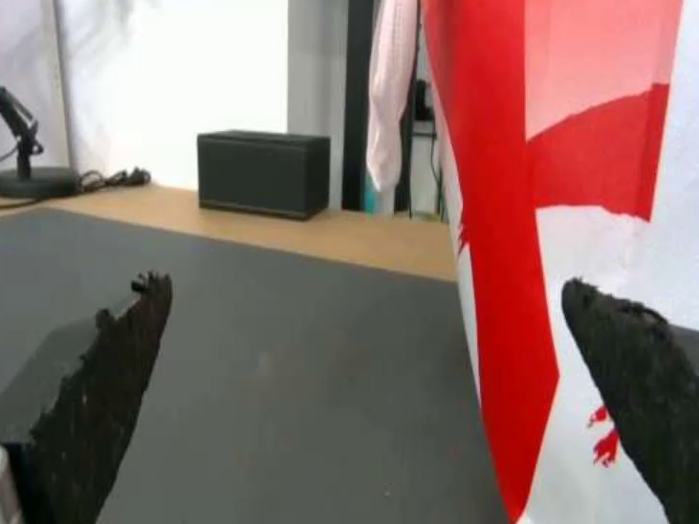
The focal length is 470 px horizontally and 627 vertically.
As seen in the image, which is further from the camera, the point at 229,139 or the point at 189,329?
the point at 229,139

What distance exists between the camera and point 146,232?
66.1 centimetres

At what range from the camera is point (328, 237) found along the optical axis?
26.86 inches

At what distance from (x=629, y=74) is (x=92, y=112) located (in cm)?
108.0

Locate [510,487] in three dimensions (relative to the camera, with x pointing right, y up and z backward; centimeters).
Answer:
(7.3, -7.7, -21.3)

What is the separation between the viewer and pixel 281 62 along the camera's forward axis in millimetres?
849

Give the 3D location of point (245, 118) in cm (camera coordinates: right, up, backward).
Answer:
(-20.0, 20.5, -89.2)

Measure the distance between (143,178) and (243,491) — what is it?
32.36 inches

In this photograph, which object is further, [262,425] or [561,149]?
[262,425]

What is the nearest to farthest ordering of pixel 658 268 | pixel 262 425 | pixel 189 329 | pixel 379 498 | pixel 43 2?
pixel 658 268
pixel 379 498
pixel 262 425
pixel 189 329
pixel 43 2

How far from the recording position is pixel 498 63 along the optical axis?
198mm

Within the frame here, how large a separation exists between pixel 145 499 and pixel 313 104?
0.794 meters

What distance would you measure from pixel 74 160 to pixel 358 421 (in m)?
0.999

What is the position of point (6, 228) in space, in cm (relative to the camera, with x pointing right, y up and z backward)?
(-49.2, 3.7, -64.4)

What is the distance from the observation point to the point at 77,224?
68.0 cm

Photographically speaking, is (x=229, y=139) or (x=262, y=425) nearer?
(x=262, y=425)

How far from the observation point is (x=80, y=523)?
0.263 ft

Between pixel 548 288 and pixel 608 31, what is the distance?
73 millimetres

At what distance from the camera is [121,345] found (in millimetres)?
98

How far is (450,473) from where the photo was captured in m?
0.275

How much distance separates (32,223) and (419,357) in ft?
1.984

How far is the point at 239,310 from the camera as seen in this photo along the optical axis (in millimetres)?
454

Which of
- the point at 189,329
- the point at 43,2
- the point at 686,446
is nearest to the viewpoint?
the point at 686,446
